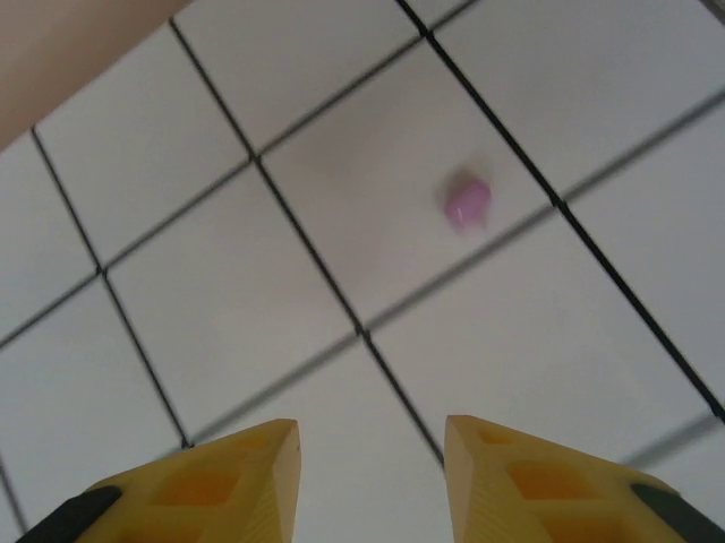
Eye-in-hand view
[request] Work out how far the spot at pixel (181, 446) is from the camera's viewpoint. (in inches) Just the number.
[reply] 8.3
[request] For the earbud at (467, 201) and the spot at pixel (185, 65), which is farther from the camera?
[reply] spot at pixel (185, 65)
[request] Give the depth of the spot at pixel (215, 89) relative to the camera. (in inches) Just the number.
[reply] 9.0
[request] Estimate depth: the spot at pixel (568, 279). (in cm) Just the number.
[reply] 18.3
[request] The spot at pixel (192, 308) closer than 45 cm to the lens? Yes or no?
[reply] yes
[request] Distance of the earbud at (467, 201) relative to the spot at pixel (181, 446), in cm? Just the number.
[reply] 17.2
